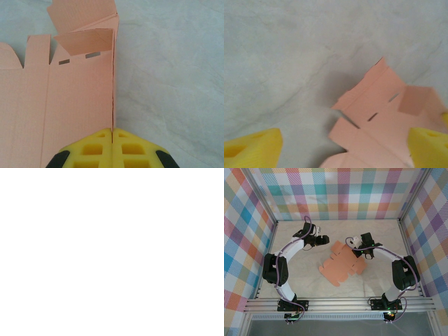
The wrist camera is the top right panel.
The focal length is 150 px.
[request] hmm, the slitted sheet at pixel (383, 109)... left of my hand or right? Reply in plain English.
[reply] Measured against the claw, the slitted sheet at pixel (383, 109) lies right.
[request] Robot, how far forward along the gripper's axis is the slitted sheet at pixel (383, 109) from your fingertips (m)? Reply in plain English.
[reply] The remaining forward travel before the fingers are even with the slitted sheet at pixel (383, 109) is 0.123 m.
